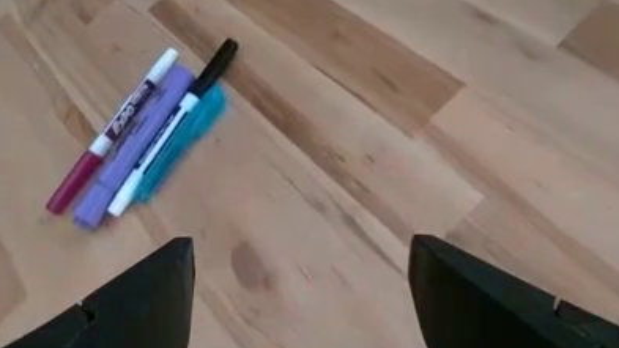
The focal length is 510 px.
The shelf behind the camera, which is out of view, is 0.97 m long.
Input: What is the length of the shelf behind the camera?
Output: The shelf behind the camera is 0.97 m long.
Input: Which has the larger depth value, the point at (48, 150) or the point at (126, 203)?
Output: the point at (48, 150)
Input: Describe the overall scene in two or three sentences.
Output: Four markers or pens lie side by side in a group on a wooden surface, towards the upper left of the view. Two black gripper fingers reach in from the bottom edge, and the rest of the surface is empty.
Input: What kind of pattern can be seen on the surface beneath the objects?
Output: Wood grain in joined planks
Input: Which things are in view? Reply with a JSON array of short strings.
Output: ["white marker with a dark red end", "purple marker", "white marker with a black cap", "translucent teal pen or marker", "wooden surface", "black gripper fingers"]
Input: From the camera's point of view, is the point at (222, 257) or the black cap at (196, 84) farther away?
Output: the black cap at (196, 84)
